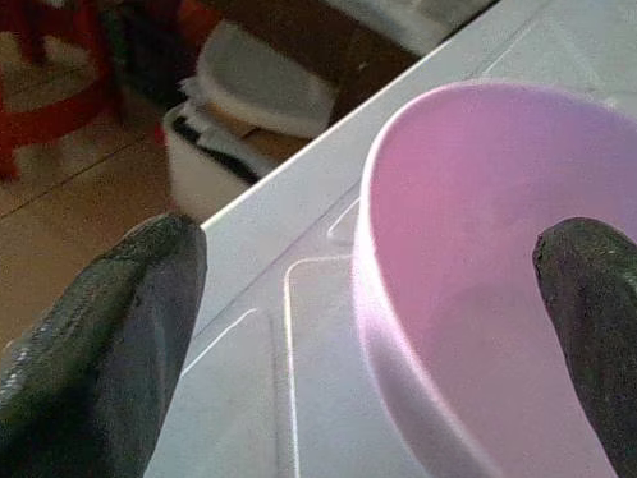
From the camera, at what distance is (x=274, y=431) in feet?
0.435

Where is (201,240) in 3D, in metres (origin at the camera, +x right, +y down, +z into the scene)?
(-0.022, 0.000, 0.098)

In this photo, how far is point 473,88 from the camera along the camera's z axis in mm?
137

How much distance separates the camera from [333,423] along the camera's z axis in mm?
137

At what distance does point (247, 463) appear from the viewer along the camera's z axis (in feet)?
0.413

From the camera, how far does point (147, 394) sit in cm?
7.5

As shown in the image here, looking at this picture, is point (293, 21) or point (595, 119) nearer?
point (595, 119)

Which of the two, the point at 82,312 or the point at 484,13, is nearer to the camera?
the point at 82,312

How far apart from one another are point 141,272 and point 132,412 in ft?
0.060

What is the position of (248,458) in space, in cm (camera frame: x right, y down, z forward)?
(-1.6, 5.2, 12.7)

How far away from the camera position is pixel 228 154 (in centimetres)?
86.2

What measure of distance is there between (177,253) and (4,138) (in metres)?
1.045

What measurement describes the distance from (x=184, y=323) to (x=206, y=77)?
870 millimetres

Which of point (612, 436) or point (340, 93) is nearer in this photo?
point (612, 436)

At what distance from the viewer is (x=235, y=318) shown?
0.490 ft

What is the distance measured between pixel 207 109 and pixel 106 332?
2.842 feet

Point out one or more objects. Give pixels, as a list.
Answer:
- pink bowl [531, 304]

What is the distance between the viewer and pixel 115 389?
0.065 meters
